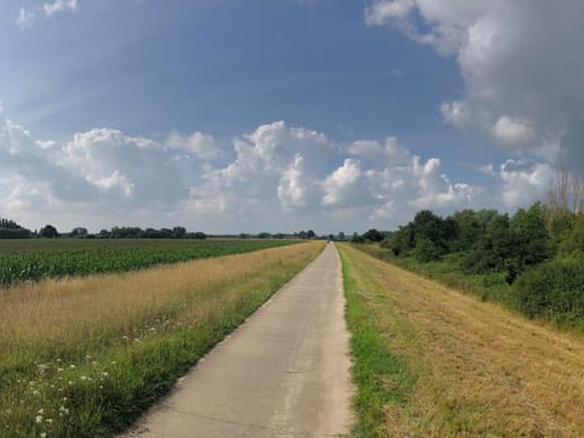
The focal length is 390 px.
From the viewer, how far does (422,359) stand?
764 centimetres

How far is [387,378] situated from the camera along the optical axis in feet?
21.6

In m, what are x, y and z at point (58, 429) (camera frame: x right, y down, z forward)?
(-2.54, 2.29, 4.12)

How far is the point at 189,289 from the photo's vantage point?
49.7ft

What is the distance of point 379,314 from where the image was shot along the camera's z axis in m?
12.0

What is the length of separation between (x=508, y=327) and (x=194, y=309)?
11216 millimetres

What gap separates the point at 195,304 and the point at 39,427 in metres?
7.82

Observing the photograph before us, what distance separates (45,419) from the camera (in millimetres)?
4262

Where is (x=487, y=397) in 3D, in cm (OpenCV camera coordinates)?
(282, 260, 584)

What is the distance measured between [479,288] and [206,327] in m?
24.3

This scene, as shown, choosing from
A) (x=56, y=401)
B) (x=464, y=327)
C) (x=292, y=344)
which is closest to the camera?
(x=56, y=401)

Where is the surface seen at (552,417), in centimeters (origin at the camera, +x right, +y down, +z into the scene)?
(359, 275, 561)

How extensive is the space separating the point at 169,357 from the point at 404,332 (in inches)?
229

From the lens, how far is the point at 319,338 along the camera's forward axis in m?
9.52

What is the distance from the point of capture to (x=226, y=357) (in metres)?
7.55

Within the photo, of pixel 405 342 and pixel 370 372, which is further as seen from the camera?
pixel 405 342

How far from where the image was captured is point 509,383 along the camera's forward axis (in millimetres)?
6832

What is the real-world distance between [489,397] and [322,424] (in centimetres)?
265

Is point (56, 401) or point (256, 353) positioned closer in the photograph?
point (56, 401)

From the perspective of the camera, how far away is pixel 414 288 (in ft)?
77.5

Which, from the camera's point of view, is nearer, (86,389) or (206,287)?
(86,389)

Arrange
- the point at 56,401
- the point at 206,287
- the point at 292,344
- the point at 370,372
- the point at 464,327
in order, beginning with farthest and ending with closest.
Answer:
the point at 206,287, the point at 464,327, the point at 292,344, the point at 370,372, the point at 56,401

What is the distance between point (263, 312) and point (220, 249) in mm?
46631
